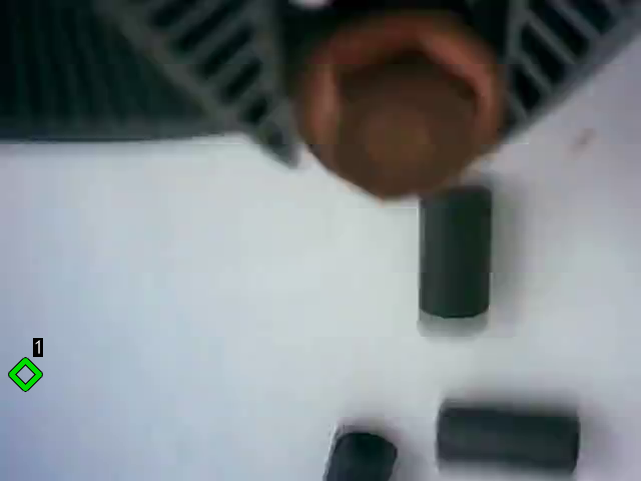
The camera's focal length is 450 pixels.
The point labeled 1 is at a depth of 8 in.
